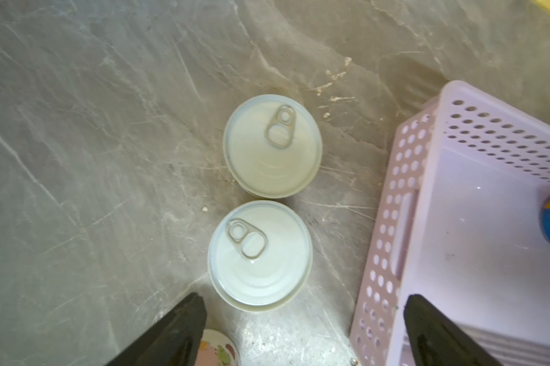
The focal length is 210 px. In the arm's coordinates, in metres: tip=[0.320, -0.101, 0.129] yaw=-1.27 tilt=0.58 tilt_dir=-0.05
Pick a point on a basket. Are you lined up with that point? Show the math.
Basket: at (479, 162)
Where the gripper would land: (281, 263)
Error right in the picture ~ 0.264 m
Error up in the picture ~ 0.091 m
Picture right, in the arm's axes = (cos(yaw), sin(yaw)) = (cos(-1.27), sin(-1.27)) = (0.296, -0.955)
Picture up, in the arm's axes = (-sin(yaw), cos(yaw)) = (0.955, 0.296)
Move = error right * picture right + error up * picture up = 0.264 * (0.296, -0.955) + 0.091 * (0.955, 0.296) = (0.165, -0.225) m
Goal = tip + move = (0.320, -0.101) + (0.165, -0.225) = (0.485, -0.326) m
Distance to move = sqrt(0.165**2 + (-0.225)**2) = 0.279 m
Lined up (within 0.02 m)? 0.279 >= 0.02, so no
